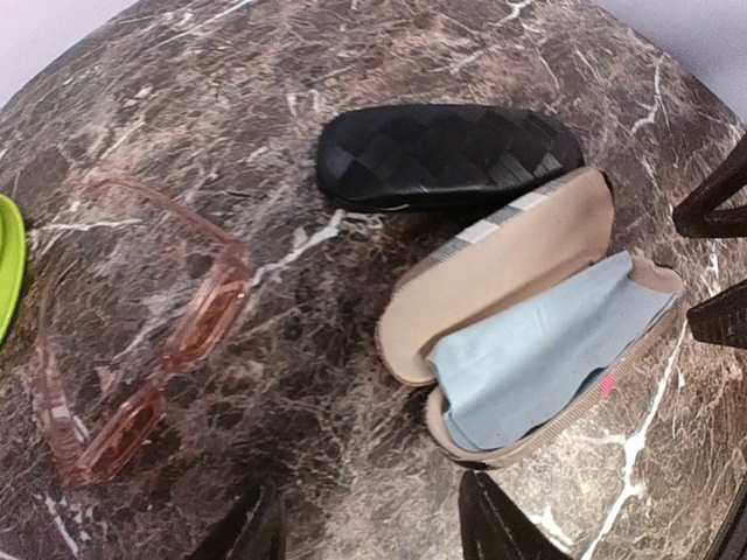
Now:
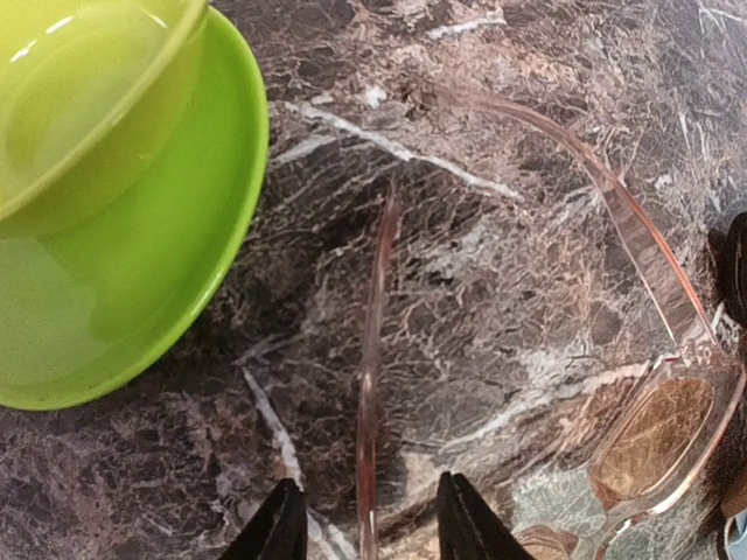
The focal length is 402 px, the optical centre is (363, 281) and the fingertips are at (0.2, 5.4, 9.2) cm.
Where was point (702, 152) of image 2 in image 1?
[313, 108]
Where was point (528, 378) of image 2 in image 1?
[149, 311]
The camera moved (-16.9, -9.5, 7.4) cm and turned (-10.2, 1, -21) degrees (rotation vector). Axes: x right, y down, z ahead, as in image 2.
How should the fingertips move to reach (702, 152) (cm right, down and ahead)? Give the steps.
Match in image 1: (313, 108)
Lens distortion: too large to triangulate
Depth ~ 15.5 cm
Right of the camera ~ 18.3 cm
Down from the camera ~ -7.0 cm
Offset = (right, down, depth) - fingertips = (18.3, -7.0, 15.5) - (0.2, 5.4, 9.2) = (18.1, -12.4, 6.3) cm
Between the fingers? no
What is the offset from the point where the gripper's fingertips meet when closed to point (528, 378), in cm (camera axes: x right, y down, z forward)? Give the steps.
Match in image 1: (149, 311)
Lens distortion: too large to triangulate
Depth ~ 12.3 cm
Right of the camera ~ 5.4 cm
Down from the camera ~ 3.2 cm
Offset = (right, down, depth) - fingertips = (5.4, 3.2, 12.3) - (0.2, 5.4, 9.2) = (5.2, -2.2, 3.1) cm
Between the fingers? no
